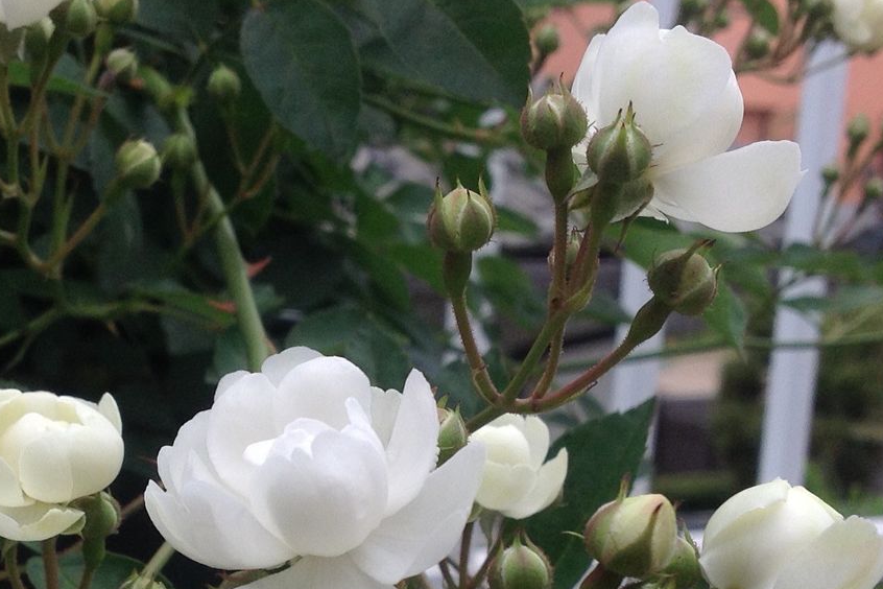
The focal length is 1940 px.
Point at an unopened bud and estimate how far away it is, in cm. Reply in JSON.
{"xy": [634, 535], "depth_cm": 27.5}
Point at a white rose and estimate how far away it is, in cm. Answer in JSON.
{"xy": [313, 490], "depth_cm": 26.7}
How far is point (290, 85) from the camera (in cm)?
43.1
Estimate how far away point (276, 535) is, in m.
0.273
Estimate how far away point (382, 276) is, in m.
0.550
